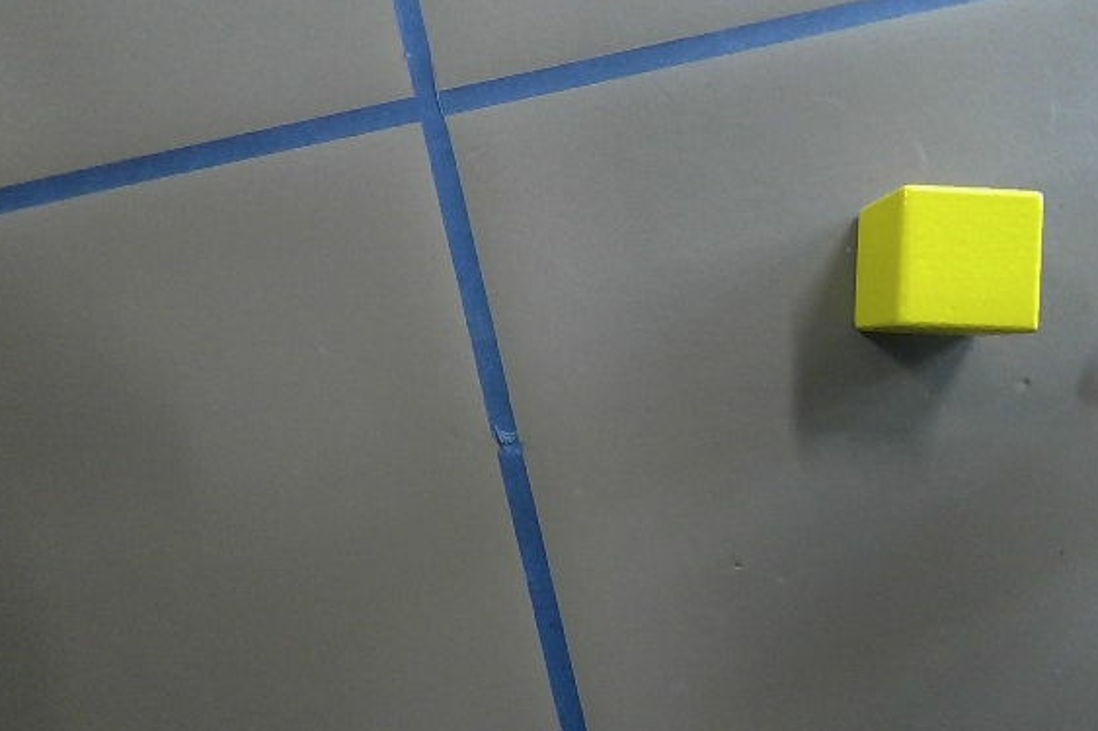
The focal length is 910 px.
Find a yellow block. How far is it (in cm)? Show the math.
Pixel: (948, 252)
Edge pixels: (859, 257), (1040, 263)
Size in pixels = √((1040 − 859)² + (263 − 257)²) = 181 px
Actual size ≈ 6.2 cm
Depth = focal length × actual size ÷ size in pixels = 910 × 6.2 ÷ 181 = 31.2 cm
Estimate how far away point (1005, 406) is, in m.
0.362
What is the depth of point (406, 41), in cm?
35.4
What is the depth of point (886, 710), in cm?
35.8
